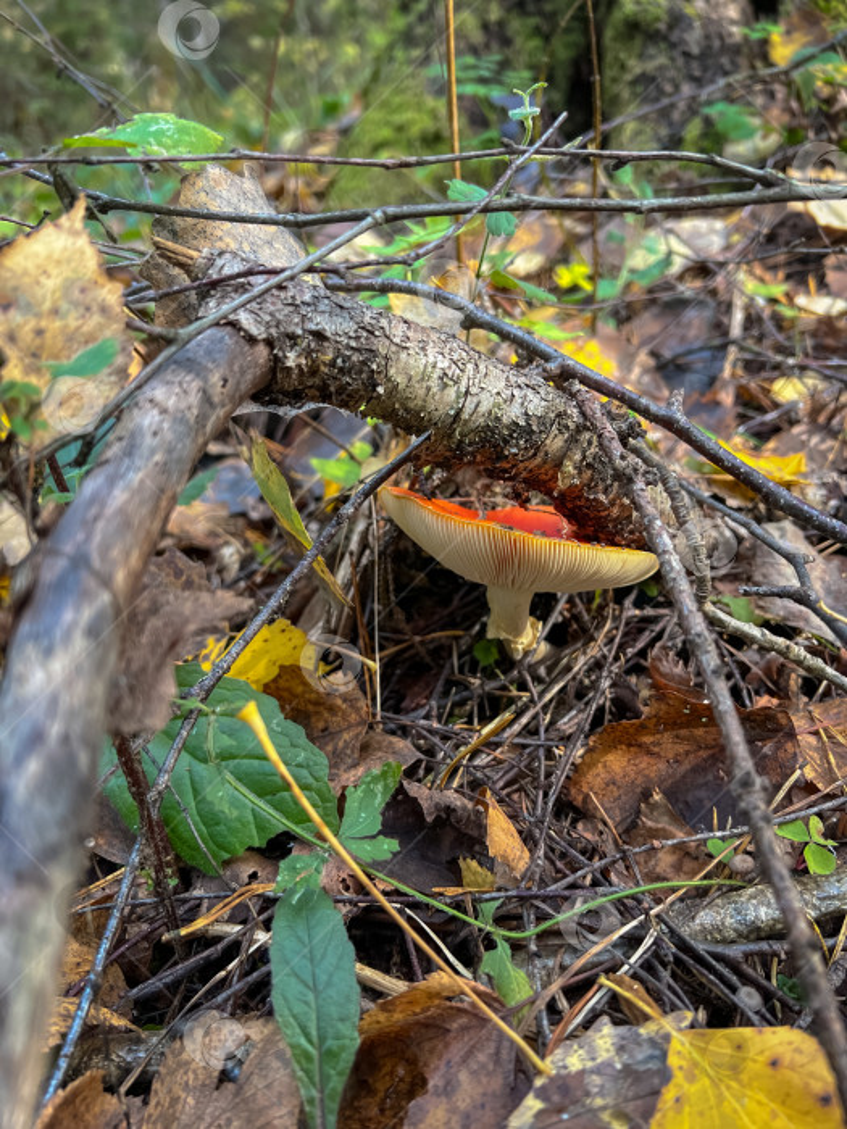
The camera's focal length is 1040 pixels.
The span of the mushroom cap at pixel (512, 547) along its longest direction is 3.9 in.
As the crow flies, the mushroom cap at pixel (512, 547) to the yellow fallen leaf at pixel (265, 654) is 3.9 in.
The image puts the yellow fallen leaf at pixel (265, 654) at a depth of 15.1 in.
